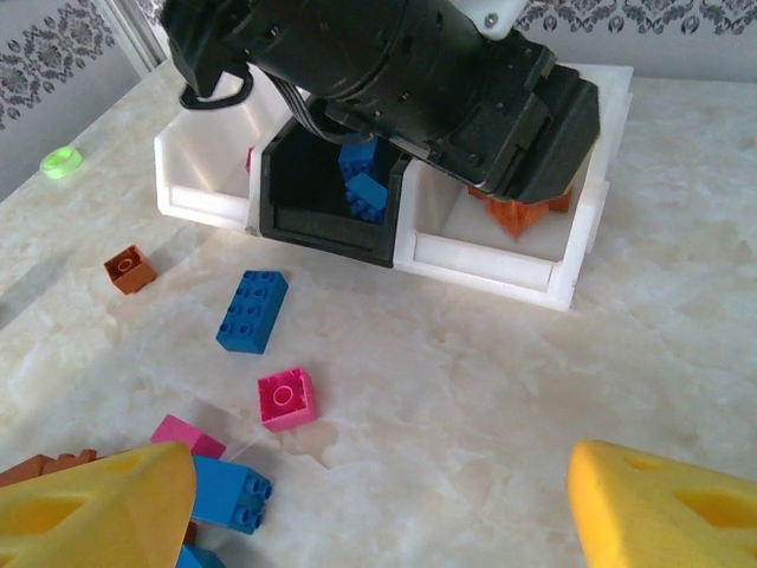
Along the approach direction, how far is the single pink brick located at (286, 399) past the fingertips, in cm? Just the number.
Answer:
17.4
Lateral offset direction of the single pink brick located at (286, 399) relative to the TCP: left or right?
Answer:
left
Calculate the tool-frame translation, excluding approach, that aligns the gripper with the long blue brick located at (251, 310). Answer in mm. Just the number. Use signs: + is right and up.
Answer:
[-94, -93]
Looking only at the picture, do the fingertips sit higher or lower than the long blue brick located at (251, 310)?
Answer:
lower
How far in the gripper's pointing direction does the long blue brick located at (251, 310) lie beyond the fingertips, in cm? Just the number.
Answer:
23.6
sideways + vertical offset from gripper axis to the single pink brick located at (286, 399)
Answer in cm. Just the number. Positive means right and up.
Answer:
[-6.0, -12.5]
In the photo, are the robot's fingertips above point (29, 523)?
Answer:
yes
